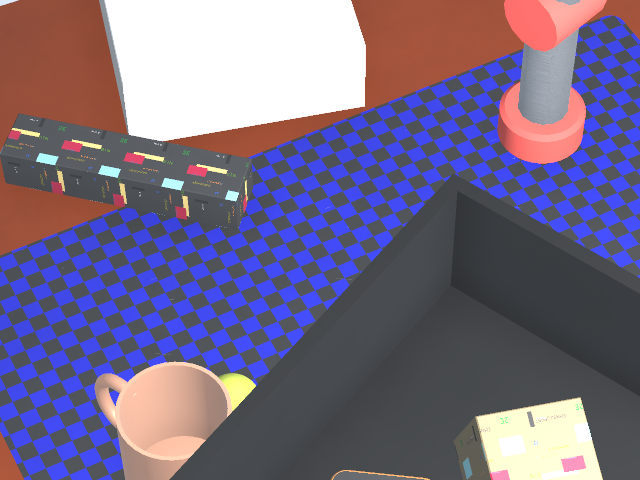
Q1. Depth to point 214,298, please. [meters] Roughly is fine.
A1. As far as I can tell, point 214,298 is 1.6 m from the camera.

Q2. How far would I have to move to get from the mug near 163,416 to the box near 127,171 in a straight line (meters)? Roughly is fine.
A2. The vector from the mug near 163,416 to the box near 127,171 has a length of 0.2 m.

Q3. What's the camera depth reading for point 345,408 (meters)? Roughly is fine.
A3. Measured from the camera, point 345,408 is 1.5 m away.

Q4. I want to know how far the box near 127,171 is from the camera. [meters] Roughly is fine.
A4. The camera sees the box near 127,171 at a depth of 1.6 m.

